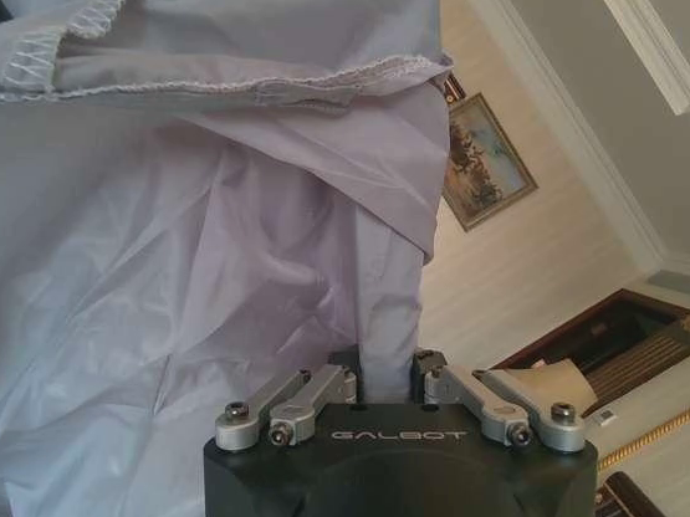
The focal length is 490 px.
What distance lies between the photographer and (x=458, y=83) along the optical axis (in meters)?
3.414

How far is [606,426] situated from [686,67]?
1829 millimetres

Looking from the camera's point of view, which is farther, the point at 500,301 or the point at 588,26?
the point at 500,301

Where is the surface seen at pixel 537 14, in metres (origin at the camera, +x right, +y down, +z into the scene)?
(1.271, -1.613, 3.126)

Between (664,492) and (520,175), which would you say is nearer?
(664,492)

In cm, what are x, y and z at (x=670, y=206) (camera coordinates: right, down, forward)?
(210.9, -33.4, 306.4)

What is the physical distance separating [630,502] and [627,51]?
2.206 m

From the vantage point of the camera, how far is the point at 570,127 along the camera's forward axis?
3.451m

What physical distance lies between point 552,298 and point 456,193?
3.480ft

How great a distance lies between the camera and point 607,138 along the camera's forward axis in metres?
3.280

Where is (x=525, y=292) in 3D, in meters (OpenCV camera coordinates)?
(1.340, 0.254, 3.584)

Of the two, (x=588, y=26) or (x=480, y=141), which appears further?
(x=480, y=141)

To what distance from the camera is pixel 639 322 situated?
3298 millimetres

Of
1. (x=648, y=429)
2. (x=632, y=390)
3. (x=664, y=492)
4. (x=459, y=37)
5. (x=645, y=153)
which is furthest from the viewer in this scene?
(x=459, y=37)

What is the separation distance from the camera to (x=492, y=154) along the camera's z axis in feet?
11.491

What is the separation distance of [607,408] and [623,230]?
162.9cm

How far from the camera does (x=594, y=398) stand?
2.203m

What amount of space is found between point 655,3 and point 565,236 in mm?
1640

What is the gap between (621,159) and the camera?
328.3cm

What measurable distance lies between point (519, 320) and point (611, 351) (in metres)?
0.655

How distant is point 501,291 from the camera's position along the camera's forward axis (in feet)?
11.806

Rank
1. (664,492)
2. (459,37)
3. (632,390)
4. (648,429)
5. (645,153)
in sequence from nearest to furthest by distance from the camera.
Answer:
(664,492), (648,429), (632,390), (645,153), (459,37)

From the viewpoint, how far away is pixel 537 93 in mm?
3450
